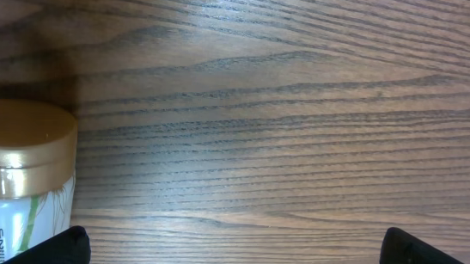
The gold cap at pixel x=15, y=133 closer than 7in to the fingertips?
yep

